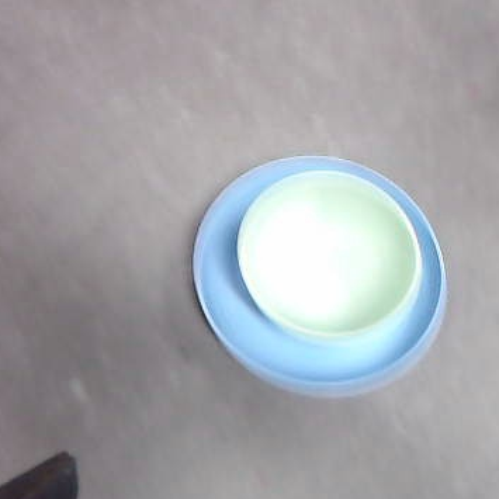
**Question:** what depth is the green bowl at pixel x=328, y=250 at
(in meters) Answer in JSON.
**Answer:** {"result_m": 0.536}

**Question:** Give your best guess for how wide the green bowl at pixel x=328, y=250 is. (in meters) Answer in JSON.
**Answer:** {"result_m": 0.137}

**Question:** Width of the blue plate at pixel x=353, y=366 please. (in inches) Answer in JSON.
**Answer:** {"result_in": 7.9}

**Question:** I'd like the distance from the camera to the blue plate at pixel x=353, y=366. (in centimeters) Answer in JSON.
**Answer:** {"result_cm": 49.9}

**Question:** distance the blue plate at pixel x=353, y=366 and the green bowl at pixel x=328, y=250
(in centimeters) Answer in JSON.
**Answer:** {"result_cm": 10.3}

